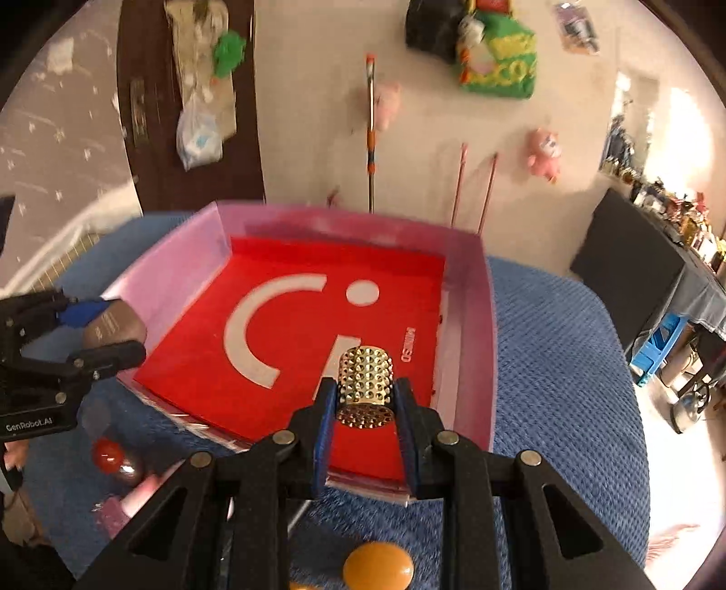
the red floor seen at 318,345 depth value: 23.6 centimeters
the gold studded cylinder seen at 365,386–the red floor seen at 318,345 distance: 13.0 centimeters
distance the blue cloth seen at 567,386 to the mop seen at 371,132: 116.3 centimeters
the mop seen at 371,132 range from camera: 99.4 centimeters
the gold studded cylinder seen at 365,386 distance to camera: 11.3 centimeters
